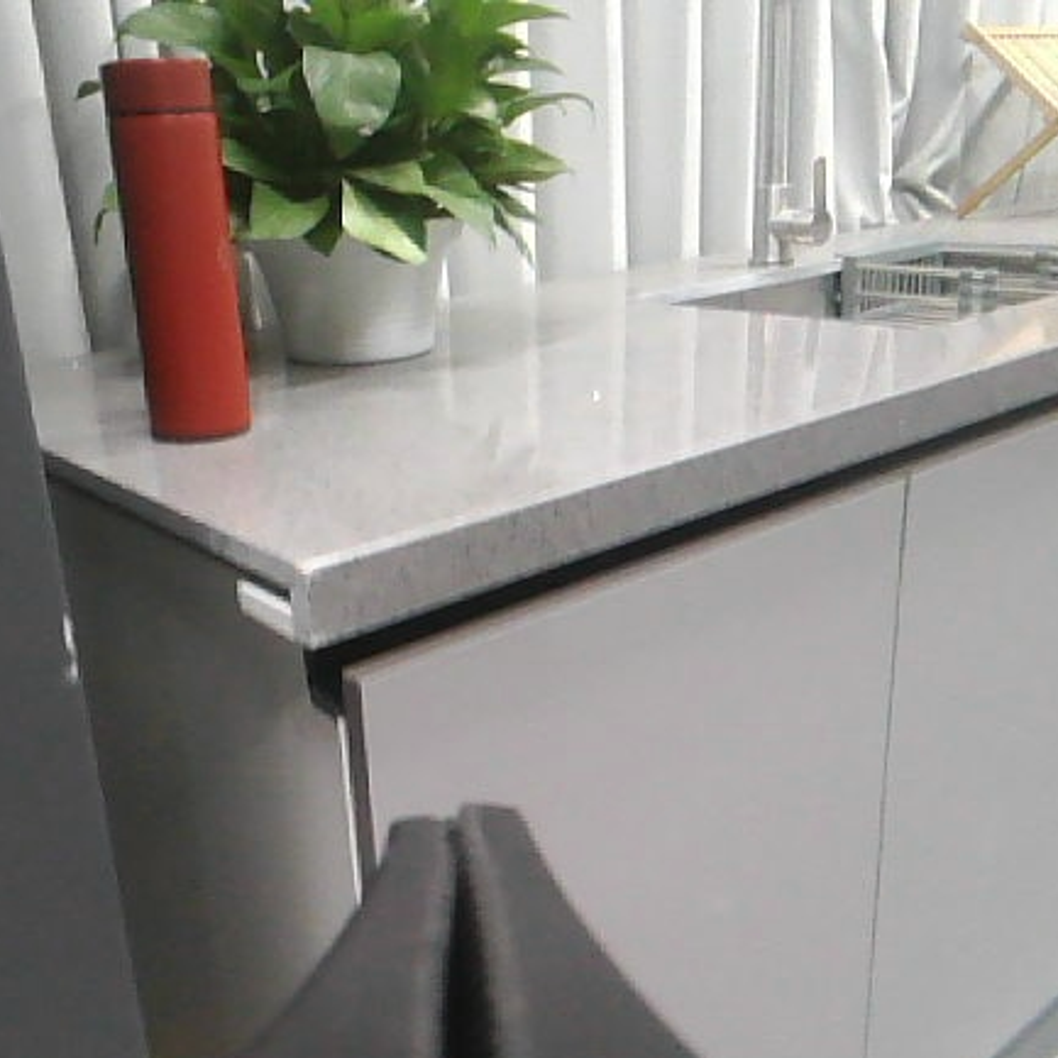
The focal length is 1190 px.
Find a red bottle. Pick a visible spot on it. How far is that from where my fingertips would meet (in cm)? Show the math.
Where the fingertips would meet: at (466, 885), depth ~ 11.7 cm
Red bottle: at (174, 248), depth ~ 76.5 cm
Forward = object depth - fingertip depth = 76.5 - 11.7 = 64.8 cm
Right of the fingertips ~ -18.2 cm
Down from the fingertips ~ -23.1 cm
Distance = sqrt(forward**2 + right**2 + down**2) = sqrt(64.8**2 + (-18.2)**2 + (-23.1)**2) = 71.2 cm
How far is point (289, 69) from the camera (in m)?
0.92
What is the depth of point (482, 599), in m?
0.68
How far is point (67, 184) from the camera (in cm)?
114.4
